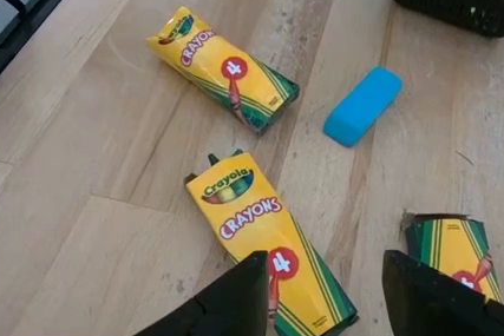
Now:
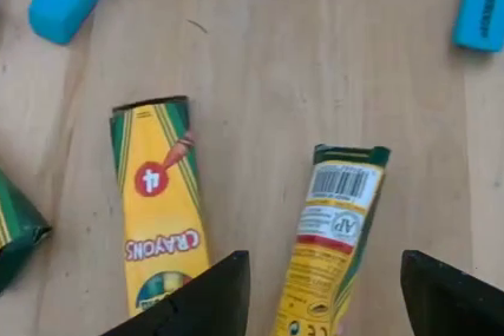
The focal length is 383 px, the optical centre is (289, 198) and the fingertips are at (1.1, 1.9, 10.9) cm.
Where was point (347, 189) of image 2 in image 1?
out of view
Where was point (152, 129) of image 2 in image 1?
[462, 241]
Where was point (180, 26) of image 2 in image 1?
[449, 155]
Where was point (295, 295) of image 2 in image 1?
out of view
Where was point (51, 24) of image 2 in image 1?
[345, 128]
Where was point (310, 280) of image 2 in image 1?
out of view
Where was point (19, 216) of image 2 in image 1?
[342, 297]
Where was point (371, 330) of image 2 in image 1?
out of view
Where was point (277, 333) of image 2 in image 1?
out of view
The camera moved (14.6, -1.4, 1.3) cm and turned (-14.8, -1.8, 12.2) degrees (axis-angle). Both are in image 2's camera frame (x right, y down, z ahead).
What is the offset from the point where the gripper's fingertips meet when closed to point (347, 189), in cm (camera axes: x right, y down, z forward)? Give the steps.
Same point in image 1: out of view, so can't triangulate
Depth by eye ≈ 14.4 cm
Right of the camera = (x - centre x) * depth / focal length = (347 - 289) * 14.4 / 383 = 2.2 cm
Down from the camera = (y - centre y) * depth / focal length = (189 - 198) * 14.4 / 383 = -0.3 cm
Offset = (right, down, depth) - fingertips = (2.2, -0.3, 14.4) - (1.1, 1.9, 10.9) = (1.1, -2.2, 3.5) cm
Between the fingers? no
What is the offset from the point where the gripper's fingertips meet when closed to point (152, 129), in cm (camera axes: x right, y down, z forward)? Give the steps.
Same point in image 1: (462, 241)
Lens distortion: small
Without the rotation = (462, 241) rotated by (14.8, 1.8, -12.2) degrees = (474, 102)
Parallax in x = 474 - 152 = 322 px
Pixels from centre = 474 - 289 = 185 px
Depth = (focal length * move right - pixels from centre * move ahead) / parallax = (383 * 14.6 - 185 * 1.3) / 322 = (5591.8 - 240.5) / 322 = 5351.3 / 322 = 16.6 cm
Right of the camera = (x - centre x) * depth / focal length = (152 - 289) * 16.6 / 383 = -5.9 cm
Down from the camera = (y - centre y) * depth / focal length = (129 - 198) * 16.6 / 383 = -3.0 cm
Offset = (right, down, depth) - fingertips = (-5.9, -3.0, 16.6) - (1.1, 1.9, 10.9) = (-7.0, -4.9, 5.7) cm
Between the fingers? no
